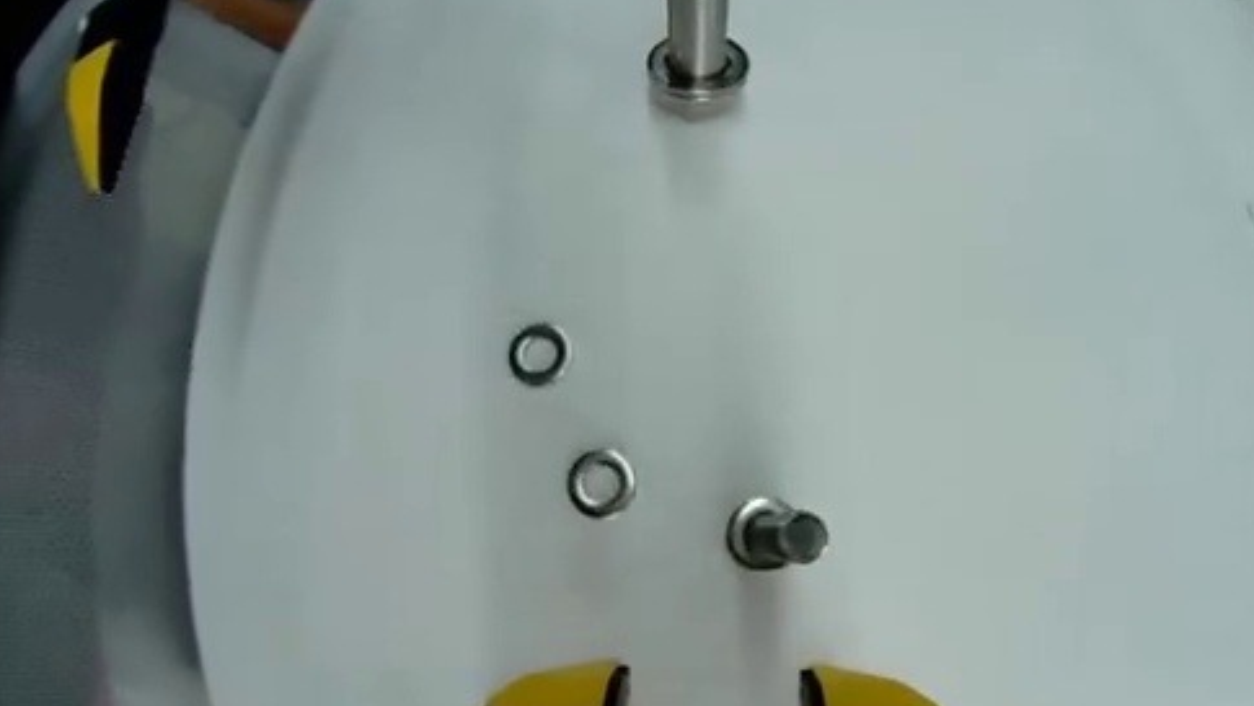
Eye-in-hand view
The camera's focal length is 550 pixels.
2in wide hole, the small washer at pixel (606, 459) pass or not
Yes.
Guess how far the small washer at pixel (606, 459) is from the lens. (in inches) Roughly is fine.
6
